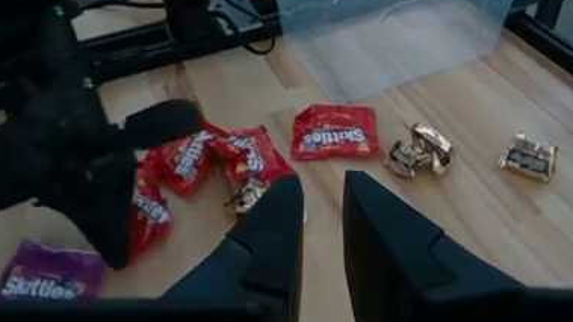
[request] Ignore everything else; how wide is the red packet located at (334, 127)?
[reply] approximately 79 mm
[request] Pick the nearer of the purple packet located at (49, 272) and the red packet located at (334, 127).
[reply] the purple packet
